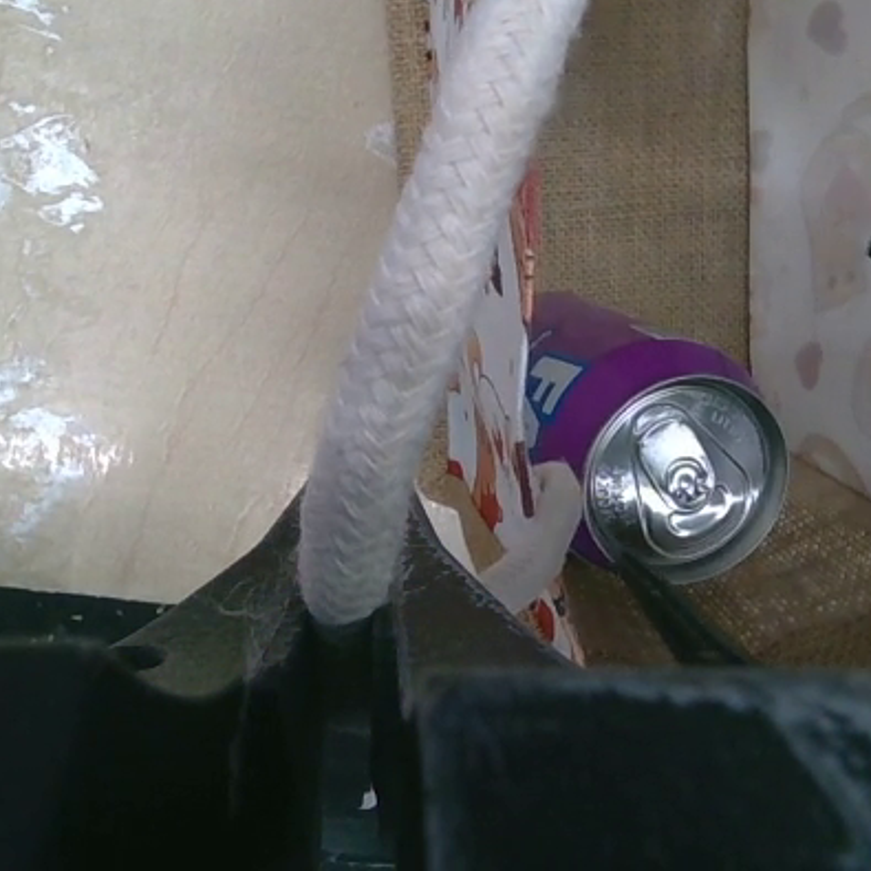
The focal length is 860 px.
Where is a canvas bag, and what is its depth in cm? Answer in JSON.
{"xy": [644, 153], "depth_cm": 30.7}
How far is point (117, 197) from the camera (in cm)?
28.5
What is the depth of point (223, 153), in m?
0.288
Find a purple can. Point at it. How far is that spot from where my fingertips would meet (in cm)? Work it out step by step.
Where the fingertips would meet: at (360, 493), depth ≈ 14.8 cm
Purple can: at (669, 435), depth ≈ 20.3 cm
Ahead = object depth − fingertip depth = 20.3 − 14.8 = 5.5 cm
Right of the fingertips ≈ 7.0 cm
Down from the fingertips ≈ -0.4 cm
Straight-line distance = √(ahead² + right² + down²) = √(5.5² + 7.0² + (-0.4)²) = 8.9 cm
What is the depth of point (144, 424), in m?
0.301
